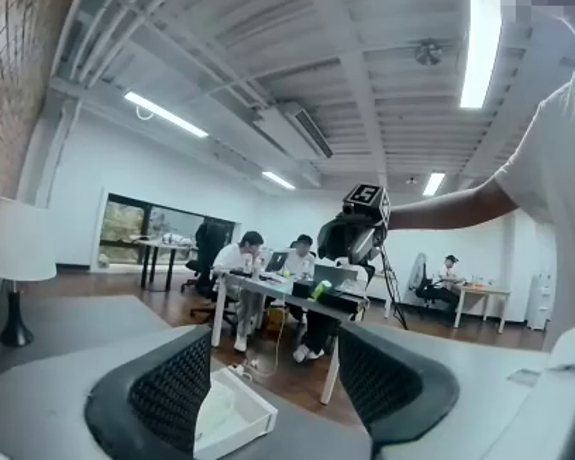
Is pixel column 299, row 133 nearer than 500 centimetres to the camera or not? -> yes
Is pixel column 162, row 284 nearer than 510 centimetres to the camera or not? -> yes
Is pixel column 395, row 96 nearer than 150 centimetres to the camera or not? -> no
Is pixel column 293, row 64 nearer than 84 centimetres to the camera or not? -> no
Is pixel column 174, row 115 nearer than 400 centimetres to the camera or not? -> yes
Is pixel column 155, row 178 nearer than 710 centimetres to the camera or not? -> yes
